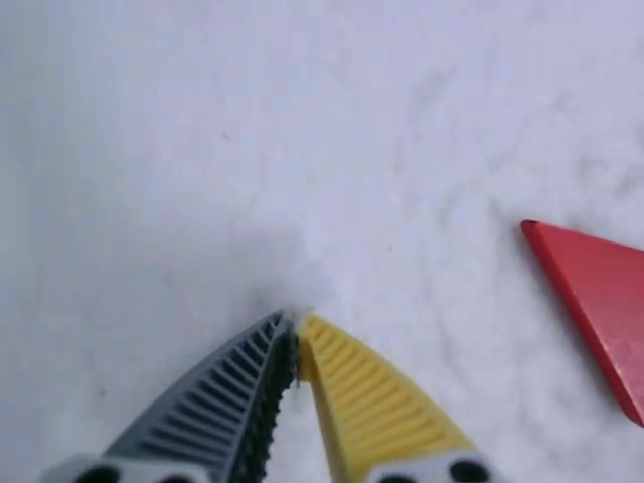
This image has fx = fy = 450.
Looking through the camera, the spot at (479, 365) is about 14 cm away.
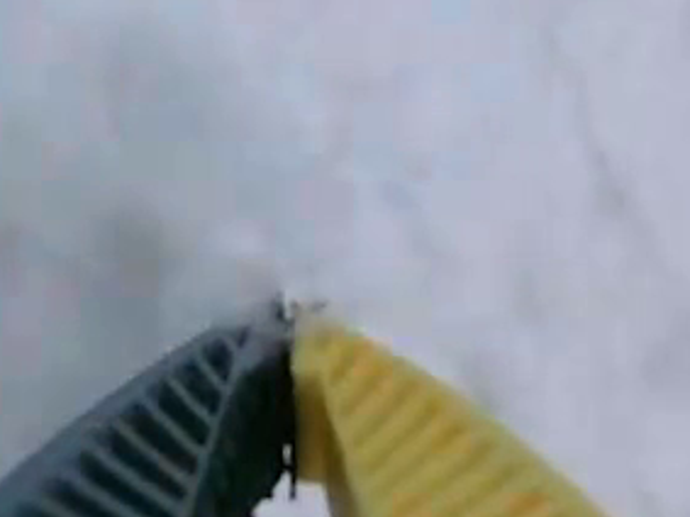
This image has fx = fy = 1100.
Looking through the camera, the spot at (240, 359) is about 12 cm away.
